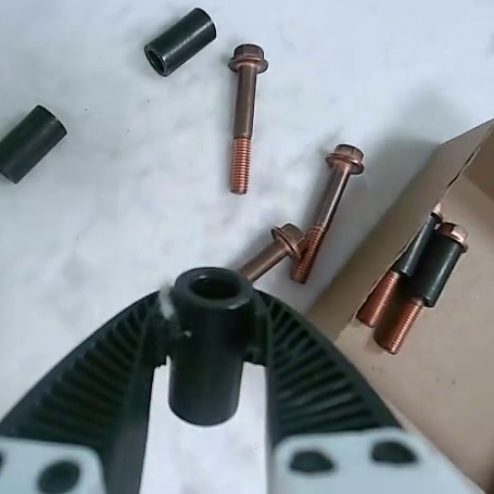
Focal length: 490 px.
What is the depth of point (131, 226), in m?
0.236
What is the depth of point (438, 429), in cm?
25.2
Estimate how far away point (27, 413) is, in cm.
8.7
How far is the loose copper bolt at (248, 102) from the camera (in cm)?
24.7
